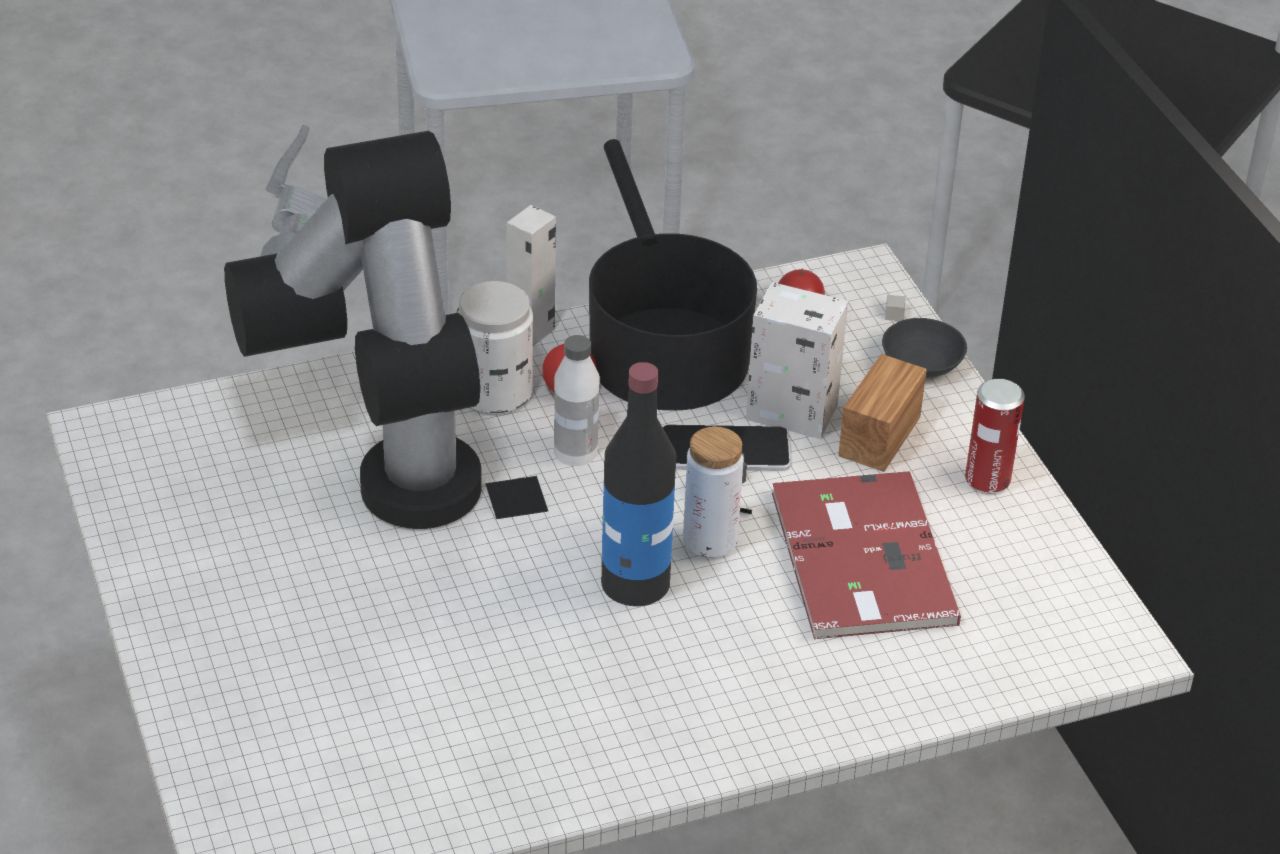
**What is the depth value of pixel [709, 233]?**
4.53 m

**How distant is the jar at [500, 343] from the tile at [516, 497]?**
0.18 m

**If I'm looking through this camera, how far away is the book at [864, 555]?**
2.93 m

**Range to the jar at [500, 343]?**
3.04 m

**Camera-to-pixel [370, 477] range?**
2.97 m

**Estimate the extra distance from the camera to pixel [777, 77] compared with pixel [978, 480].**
1.88 m

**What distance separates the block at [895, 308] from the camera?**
3.26 m

